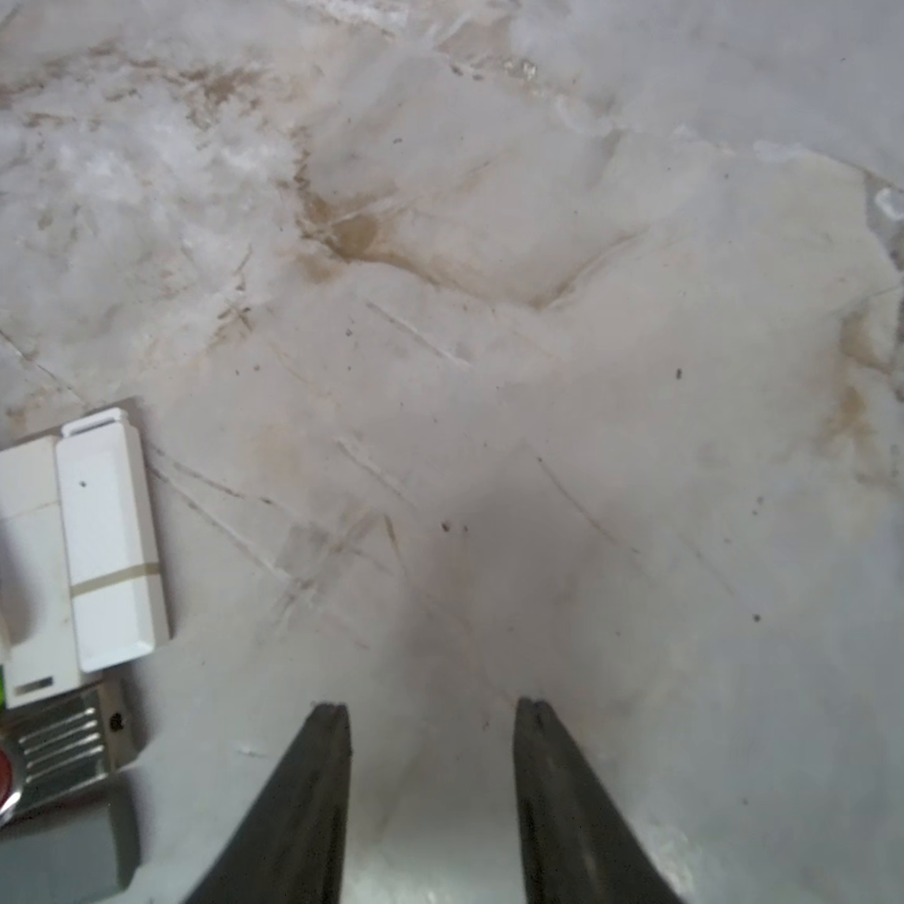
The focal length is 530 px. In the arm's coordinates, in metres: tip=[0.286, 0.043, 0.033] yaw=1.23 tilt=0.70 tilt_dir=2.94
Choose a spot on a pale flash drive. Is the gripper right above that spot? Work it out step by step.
Pale flash drive: at (100, 461)
Where the gripper would land: (450, 698)
Offset right in the image ≈ -0.083 m
Offset up in the image ≈ 0.048 m
Image right, in the arm's axes = (cos(yaw), sin(yaw)) = (cos(1.23), sin(1.23)) = (0.334, 0.942)
Image up, in the arm's axes = (-sin(yaw), cos(yaw)) = (-0.942, 0.334)
Move = offset right · image right + offset up · image up = -0.083 · (0.334, 0.942) + 0.048 · (-0.942, 0.334) = (-0.073, -0.062) m
Target = tip + move = (0.286, 0.043) + (-0.073, -0.062) = (0.213, -0.019) m
Distance to move = √((-0.073)² + (-0.062)²) = 0.096 m
Lined up (within 0.02 m)? 0.096 ≥ 0.02, so no
